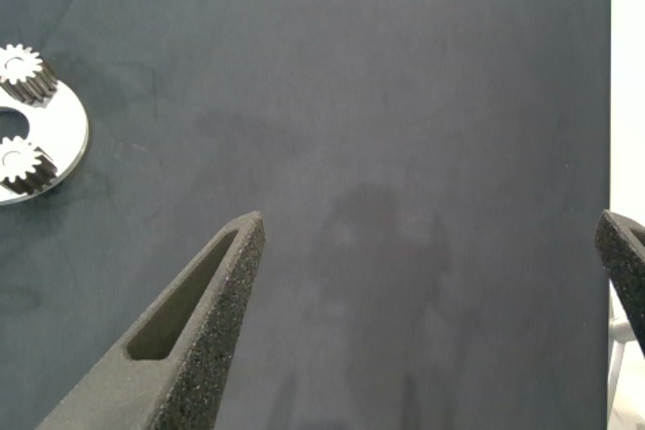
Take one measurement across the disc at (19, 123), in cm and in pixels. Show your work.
Real span ≈ 13.3 cm
Edges: (19, 44), (19, 200)
Apparent span = 200 - 44 = 156 px
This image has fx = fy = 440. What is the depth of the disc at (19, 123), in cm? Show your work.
Depth = focal length · real span / apparent span = 440 · 13.3 / 156 = 37.5 cm
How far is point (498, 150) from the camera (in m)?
0.49
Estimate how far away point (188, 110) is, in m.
0.44
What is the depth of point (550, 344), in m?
0.43
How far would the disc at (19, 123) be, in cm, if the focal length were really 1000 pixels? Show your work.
Depth = focal length · real span / apparent span = 1000 · 13.3 / 156 = 85.3 cm
